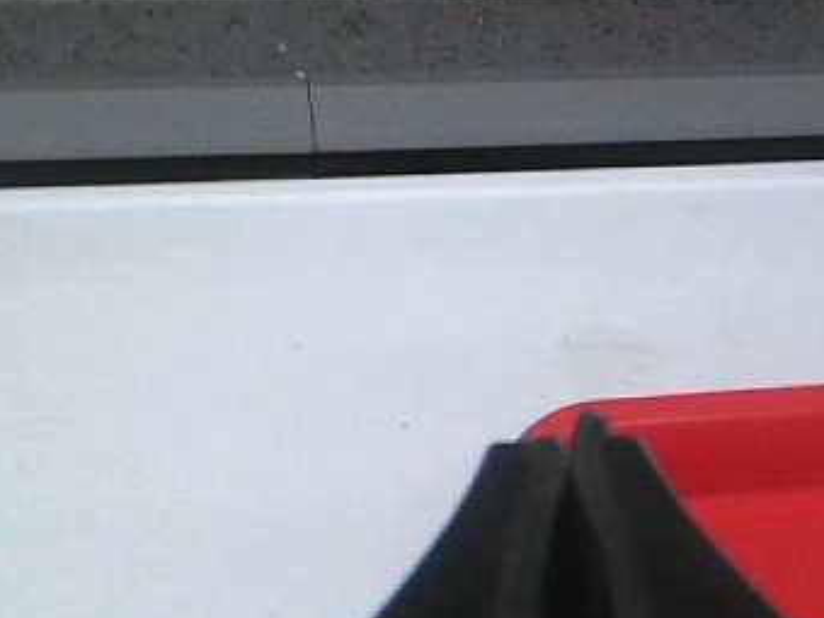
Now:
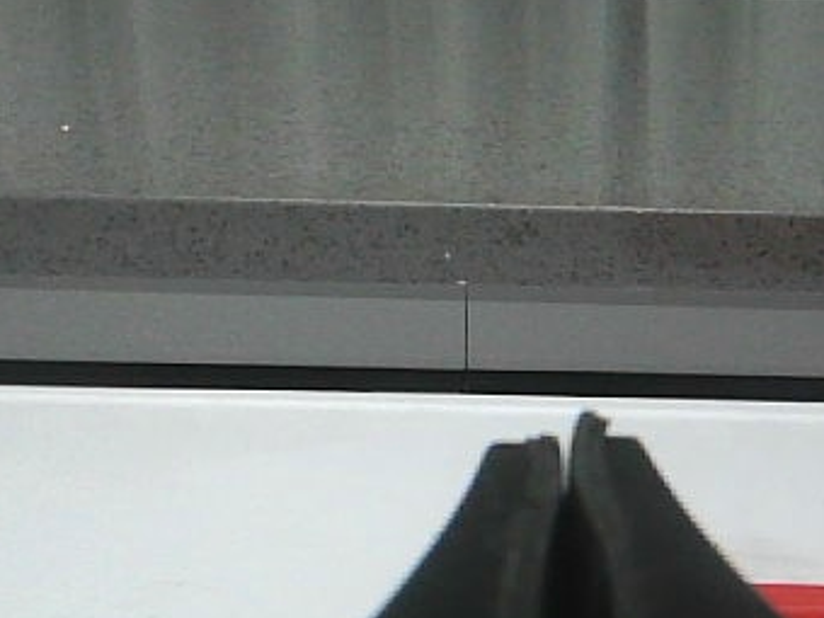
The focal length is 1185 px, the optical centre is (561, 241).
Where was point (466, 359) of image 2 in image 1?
[312, 144]
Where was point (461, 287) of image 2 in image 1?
[300, 77]
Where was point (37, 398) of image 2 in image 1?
out of view
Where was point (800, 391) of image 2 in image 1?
[649, 154]
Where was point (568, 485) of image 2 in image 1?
on the gripper
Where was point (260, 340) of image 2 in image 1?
[94, 137]
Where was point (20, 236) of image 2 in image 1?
out of view
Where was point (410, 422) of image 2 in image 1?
[262, 217]
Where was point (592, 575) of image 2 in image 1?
on the gripper
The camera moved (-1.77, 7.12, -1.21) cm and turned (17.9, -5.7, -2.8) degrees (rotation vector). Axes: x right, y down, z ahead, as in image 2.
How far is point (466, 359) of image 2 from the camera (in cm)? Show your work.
Match in image 1: (312, 144)
Lens distortion: small
Without the rotation = (312, 144) rotated by (-17.9, 5.7, 2.8) degrees = (426, 509)
Shift in y = 509 − 359 = 150 px
Pixels from centre = 509 − 241 = 268 px
Depth = (focal length × move down − pixels from centre × move ahead) / shift = (1185 × 7.12 − 268 × (-1.21)) / 150 = (8437.2 − (-324.28)) / 150 = 8761.48 / 150 = 58.4 cm
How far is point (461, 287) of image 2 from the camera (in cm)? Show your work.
Match in image 1: (300, 77)
Lens distortion: small
Without the rotation = (300, 77) rotated by (-17.9, 5.7, 2.8) degrees = (420, 441)
Shift in y = 441 − 287 = 154 px
Pixels from centre = 441 − 241 = 200 px
Depth = (focal length × move down − pixels from centre × move ahead) / shift = (1185 × 7.12 − 200 × (-1.21)) / 154 = (8437.2 − (-242)) / 154 = 8679.2 / 154 = 56.4 cm
